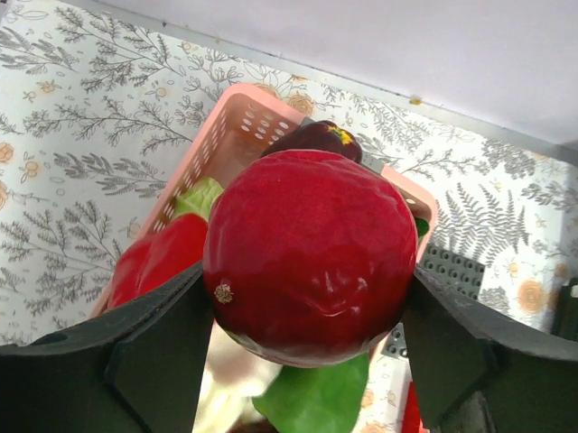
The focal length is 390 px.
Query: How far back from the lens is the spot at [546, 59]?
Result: It's 33.2 cm away.
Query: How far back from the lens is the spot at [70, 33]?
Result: It's 37.0 cm away.
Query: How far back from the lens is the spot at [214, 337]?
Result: It's 28.1 cm away.
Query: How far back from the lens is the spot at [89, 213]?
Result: It's 35.6 cm away.
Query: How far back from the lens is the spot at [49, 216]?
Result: It's 34.9 cm away.
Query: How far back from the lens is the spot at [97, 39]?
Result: It's 37.4 cm away.
